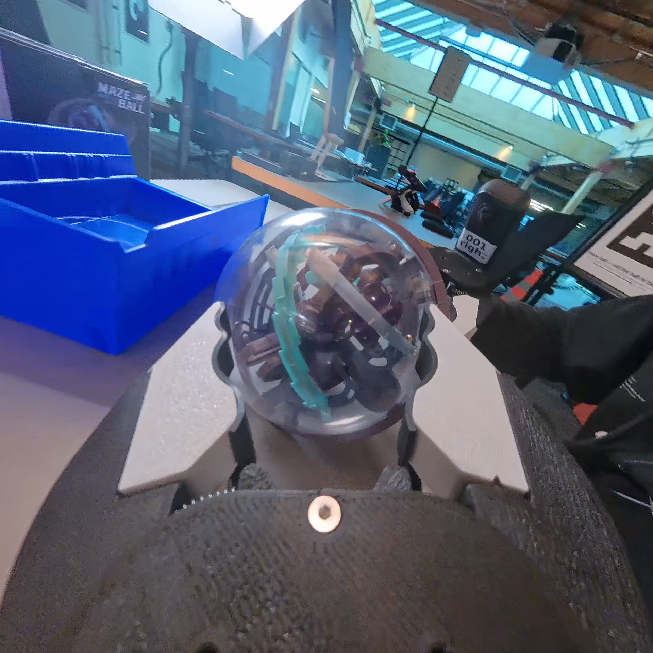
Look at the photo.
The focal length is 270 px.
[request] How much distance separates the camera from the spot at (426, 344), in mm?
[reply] 101 mm.
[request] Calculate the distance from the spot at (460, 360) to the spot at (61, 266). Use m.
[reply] 0.23 m.
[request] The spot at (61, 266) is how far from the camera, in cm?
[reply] 17 cm.
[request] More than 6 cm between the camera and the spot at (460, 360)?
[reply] Yes.
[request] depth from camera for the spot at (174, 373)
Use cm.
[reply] 9 cm.
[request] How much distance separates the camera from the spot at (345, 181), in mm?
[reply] 1496 mm.
